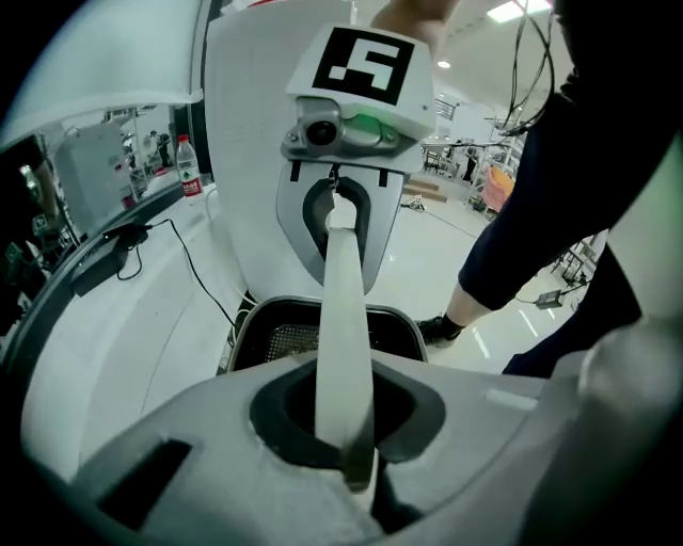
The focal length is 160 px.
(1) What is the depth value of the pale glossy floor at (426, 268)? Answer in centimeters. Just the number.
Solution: 90.5
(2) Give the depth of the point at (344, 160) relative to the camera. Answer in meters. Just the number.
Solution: 0.102
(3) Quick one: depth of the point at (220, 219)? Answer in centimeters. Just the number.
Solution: 34.9
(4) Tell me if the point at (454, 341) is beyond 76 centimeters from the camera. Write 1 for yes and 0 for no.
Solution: 0
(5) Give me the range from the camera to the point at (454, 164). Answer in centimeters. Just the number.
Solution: 385.3
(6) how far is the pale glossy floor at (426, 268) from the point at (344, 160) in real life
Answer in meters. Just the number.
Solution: 0.951
